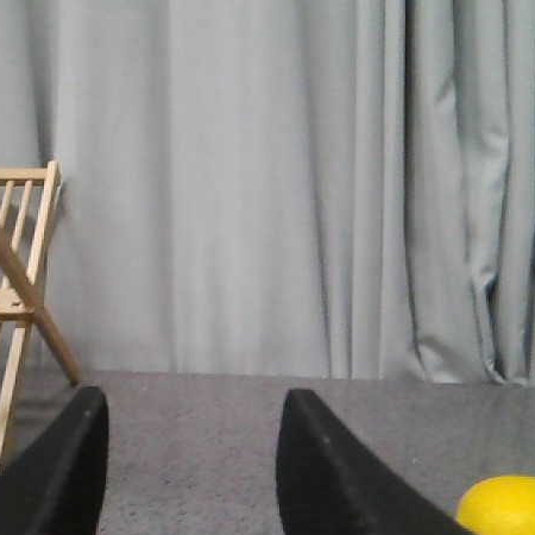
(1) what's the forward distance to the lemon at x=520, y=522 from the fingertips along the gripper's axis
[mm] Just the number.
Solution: 166
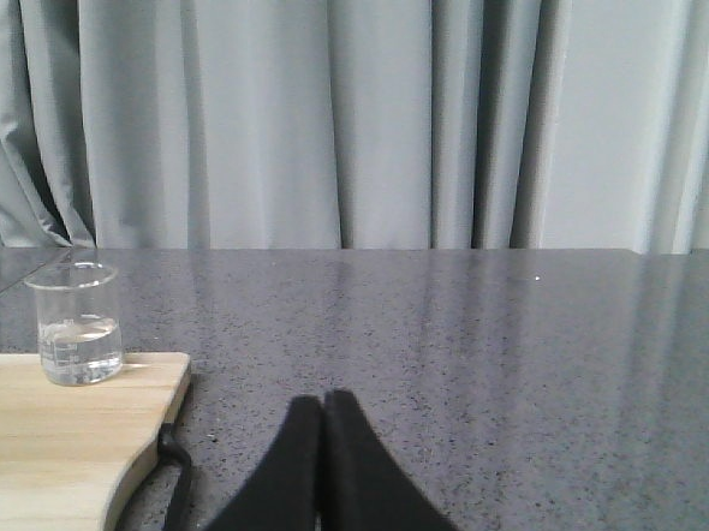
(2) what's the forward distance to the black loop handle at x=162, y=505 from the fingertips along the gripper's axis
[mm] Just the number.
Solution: 118
